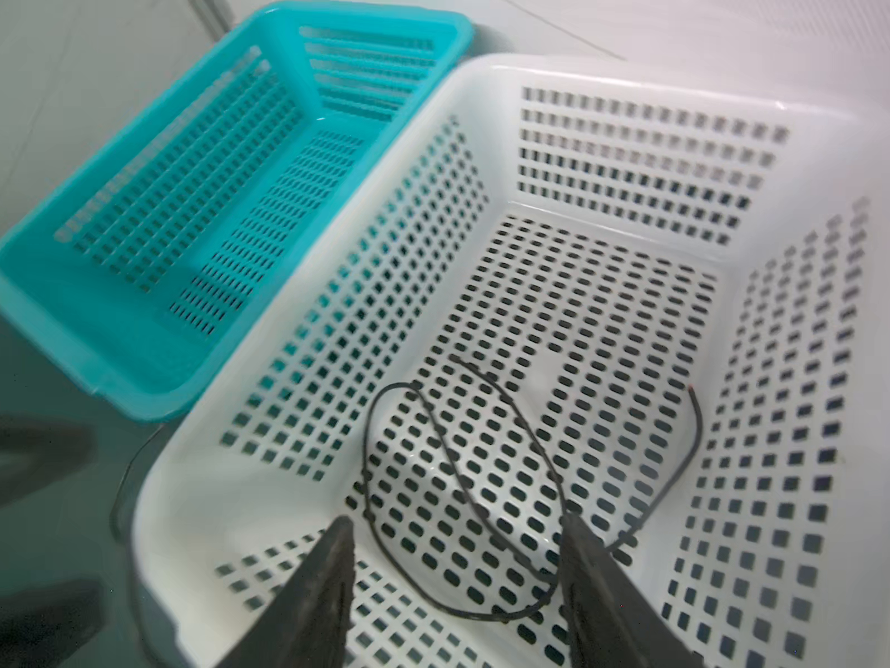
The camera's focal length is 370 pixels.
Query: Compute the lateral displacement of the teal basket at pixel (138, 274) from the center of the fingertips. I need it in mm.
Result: Estimate: 298 millimeters to the left.
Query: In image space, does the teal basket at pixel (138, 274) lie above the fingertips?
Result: Yes.
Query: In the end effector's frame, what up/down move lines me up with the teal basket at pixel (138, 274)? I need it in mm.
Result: It's 35 millimeters down in the gripper's frame.
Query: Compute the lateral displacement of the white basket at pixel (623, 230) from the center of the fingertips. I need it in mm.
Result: Estimate: 139 millimeters to the right.
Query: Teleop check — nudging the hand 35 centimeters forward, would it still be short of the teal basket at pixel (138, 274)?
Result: no
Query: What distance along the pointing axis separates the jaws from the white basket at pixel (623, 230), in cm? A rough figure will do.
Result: Approx. 24 centimeters.
